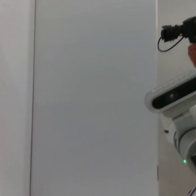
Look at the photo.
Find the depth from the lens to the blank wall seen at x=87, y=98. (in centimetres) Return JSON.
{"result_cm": 77.8}
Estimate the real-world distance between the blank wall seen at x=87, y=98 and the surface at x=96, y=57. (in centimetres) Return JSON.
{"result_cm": 13.2}
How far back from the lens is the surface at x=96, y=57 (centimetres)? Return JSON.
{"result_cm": 78.3}
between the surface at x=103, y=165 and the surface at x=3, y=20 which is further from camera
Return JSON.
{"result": "surface at x=103, y=165"}
